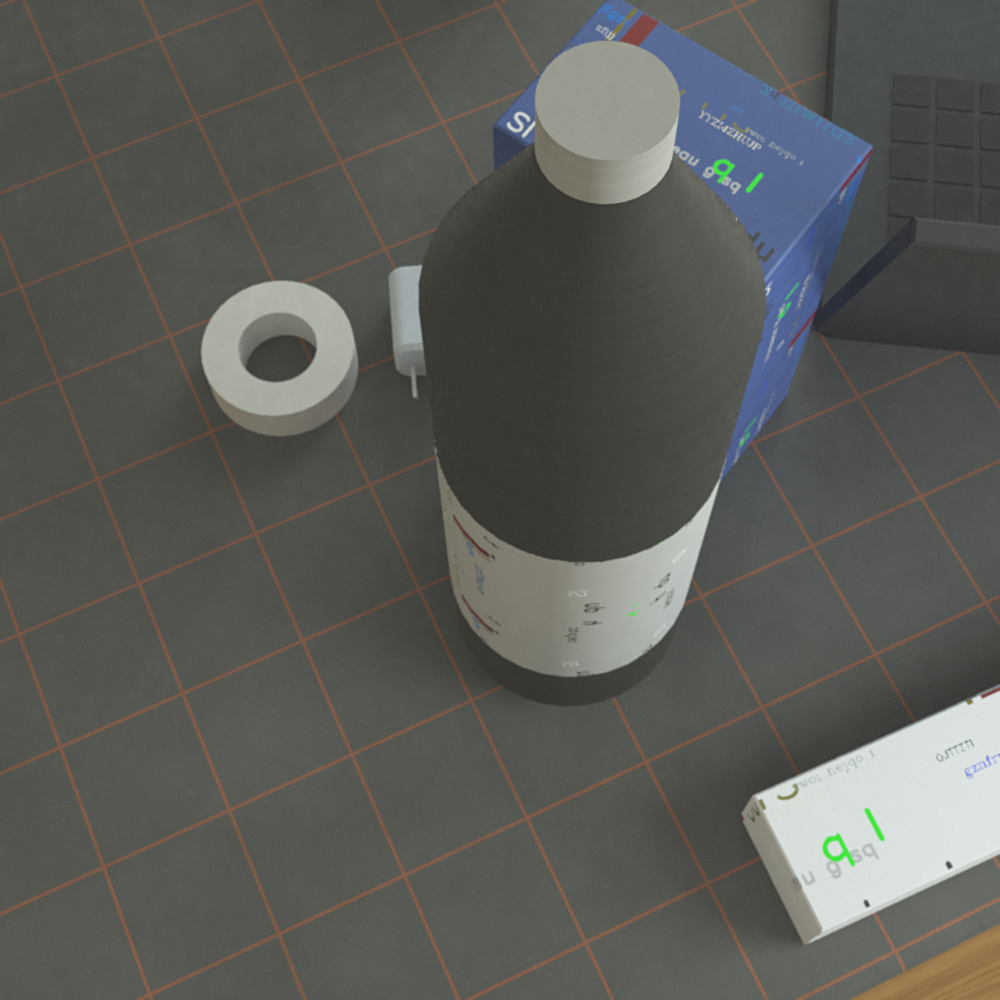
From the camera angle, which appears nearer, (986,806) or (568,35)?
(986,806)

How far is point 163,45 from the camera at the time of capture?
0.72 m

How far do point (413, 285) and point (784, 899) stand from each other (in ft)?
0.91

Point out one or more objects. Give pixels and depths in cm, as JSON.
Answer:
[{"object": "bottle", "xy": [585, 380], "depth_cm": 36.9}]

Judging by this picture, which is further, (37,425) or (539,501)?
(37,425)

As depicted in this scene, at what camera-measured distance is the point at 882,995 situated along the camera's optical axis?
4.054ft

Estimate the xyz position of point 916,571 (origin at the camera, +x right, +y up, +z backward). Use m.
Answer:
(0.162, -0.028, -0.615)

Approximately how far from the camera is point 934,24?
0.70 m

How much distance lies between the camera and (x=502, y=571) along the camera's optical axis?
480 millimetres

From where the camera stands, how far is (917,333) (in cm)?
62.1

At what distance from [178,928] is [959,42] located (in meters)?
0.50

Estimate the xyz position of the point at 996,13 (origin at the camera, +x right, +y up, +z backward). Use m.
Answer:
(0.222, 0.217, -0.704)

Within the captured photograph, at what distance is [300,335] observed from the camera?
65.7cm

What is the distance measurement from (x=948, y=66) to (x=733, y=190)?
265mm

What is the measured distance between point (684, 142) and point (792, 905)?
0.871 feet

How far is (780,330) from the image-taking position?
1.775ft

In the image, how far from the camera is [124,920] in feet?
1.86

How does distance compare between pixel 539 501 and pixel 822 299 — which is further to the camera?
pixel 822 299
